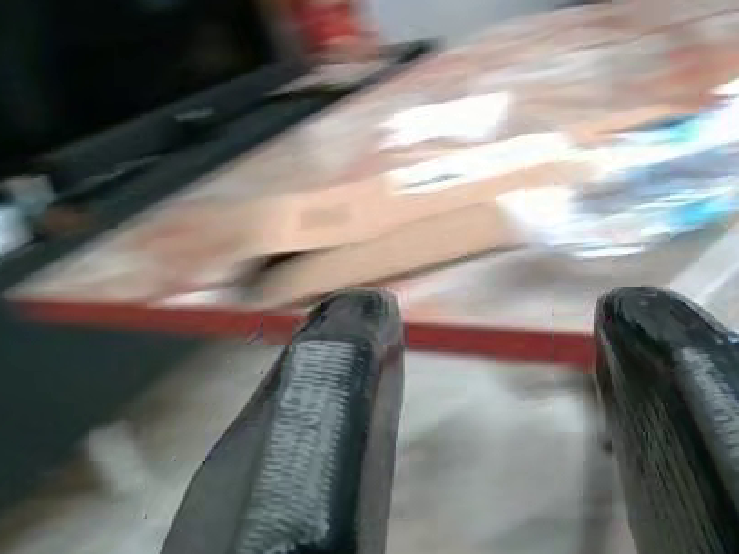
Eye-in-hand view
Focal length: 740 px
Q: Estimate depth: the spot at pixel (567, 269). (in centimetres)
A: 32.5 centimetres.
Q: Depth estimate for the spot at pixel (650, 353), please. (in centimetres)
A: It's about 7.4 centimetres away.
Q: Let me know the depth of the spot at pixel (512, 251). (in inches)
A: That's 14.0 inches.
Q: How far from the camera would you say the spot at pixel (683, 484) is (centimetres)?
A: 6.6 centimetres from the camera.
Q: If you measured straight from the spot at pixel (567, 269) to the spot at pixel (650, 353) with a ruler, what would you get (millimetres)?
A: Roughly 258 millimetres in a straight line.
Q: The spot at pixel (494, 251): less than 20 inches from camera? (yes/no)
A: yes
